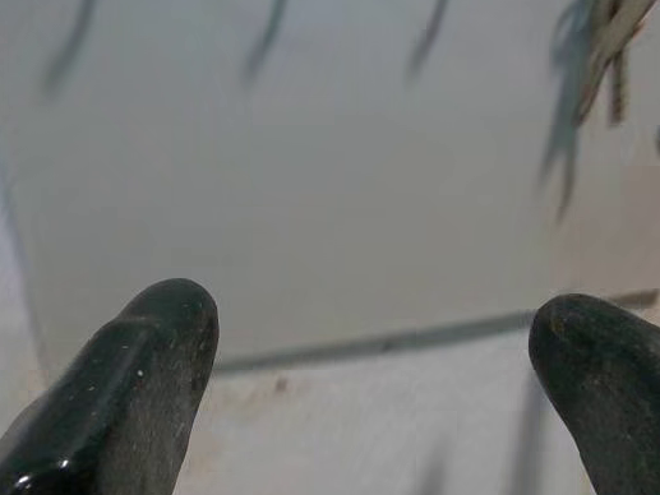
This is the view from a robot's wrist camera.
Given pixel (612,257) and pixel (52,29), return the one farther from the camera.
A. pixel (52,29) B. pixel (612,257)
B. pixel (612,257)
Given pixel (178,304) and pixel (538,128), return the one farther from the camera.
A. pixel (538,128) B. pixel (178,304)
A. pixel (538,128)
What's the length of the vector from pixel (538,128) to pixel (397,490)?
A. 26.3 inches B. 13.5 inches C. 6.9 inches
C. 6.9 inches
is pixel (444,264) closer than 10 inches to the camera
A. Yes B. No
A. Yes
I'd like the distance from the camera to pixel (397,490).
A. 18.8 inches B. 9.6 inches C. 4.9 inches D. 2.5 inches
B. 9.6 inches
Distance between pixel (444,264) and pixel (178,304) please
A. 9.5 inches B. 5.8 inches
B. 5.8 inches
Taking depth into account, what's the distance between pixel (52,29) and pixel (612,257)?
A. 2.3 inches B. 1.2 inches C. 4.6 inches D. 9.3 inches
D. 9.3 inches
